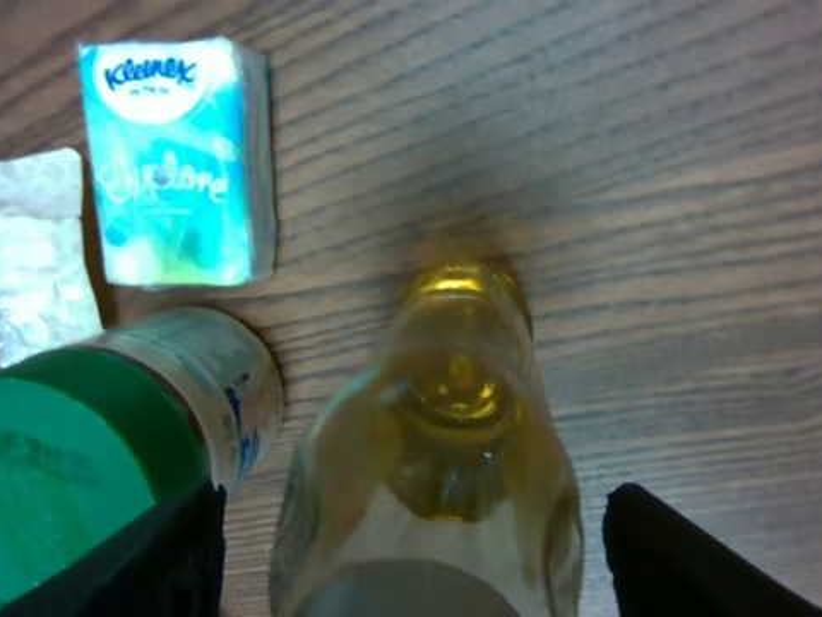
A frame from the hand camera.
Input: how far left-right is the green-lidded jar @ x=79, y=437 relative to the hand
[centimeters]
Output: 8 centimeters left
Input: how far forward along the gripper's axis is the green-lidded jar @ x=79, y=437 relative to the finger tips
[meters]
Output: 0.03 meters
